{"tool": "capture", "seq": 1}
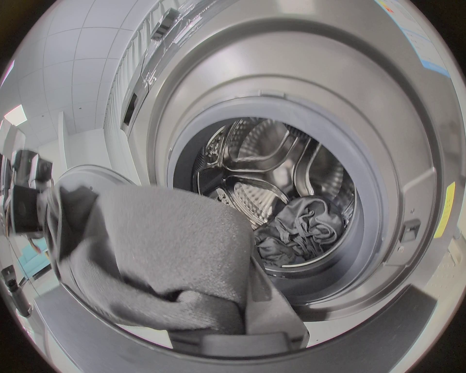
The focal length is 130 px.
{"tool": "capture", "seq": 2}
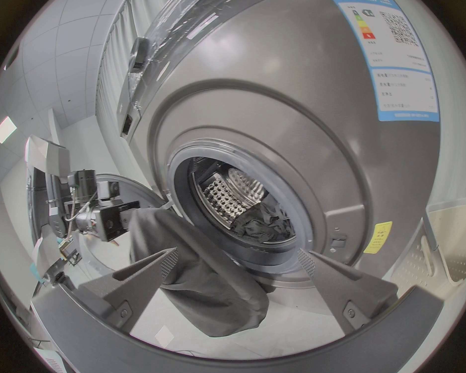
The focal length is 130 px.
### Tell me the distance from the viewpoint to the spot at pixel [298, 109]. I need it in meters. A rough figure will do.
0.09 m

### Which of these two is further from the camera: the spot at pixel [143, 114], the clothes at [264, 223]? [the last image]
the clothes at [264, 223]

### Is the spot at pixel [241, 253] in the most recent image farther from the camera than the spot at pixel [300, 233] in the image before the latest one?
yes

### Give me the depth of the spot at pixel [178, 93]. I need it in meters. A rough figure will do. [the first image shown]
0.14 m

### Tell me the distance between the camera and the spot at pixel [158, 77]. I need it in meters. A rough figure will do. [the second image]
0.13 m

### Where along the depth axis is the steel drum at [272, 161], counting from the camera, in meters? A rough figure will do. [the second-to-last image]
0.38 m

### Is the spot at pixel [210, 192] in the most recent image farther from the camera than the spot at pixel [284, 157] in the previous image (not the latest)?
yes

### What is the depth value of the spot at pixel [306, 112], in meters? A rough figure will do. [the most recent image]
0.08 m

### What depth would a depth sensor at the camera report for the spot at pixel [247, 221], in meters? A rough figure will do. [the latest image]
0.37 m

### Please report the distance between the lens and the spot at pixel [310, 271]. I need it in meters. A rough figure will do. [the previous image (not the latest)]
0.19 m

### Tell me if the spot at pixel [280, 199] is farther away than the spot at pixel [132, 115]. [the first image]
yes

